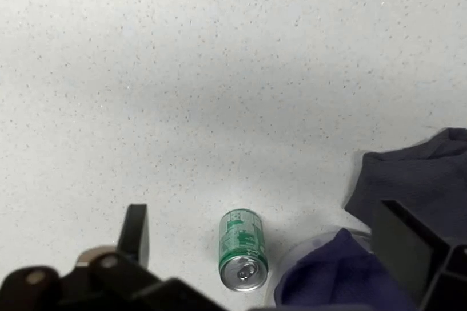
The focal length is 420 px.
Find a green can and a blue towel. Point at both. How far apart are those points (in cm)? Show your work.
Green can: pixel (243, 261), depth ≈ 47.0 cm
Blue towel: pixel (339, 275), depth ≈ 51.2 cm
Difference across the image ≈ 12.7 cm
Depth difference = 51.2 - 47.0 = 4.2 cm
Total distance = sqrt(difference across the image^2 + depth difference^2) = sqrt(12.7^2 + 4.2^2) = 13.4 cm
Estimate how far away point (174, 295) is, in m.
0.095
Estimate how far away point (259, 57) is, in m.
0.465
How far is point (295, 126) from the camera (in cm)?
49.5
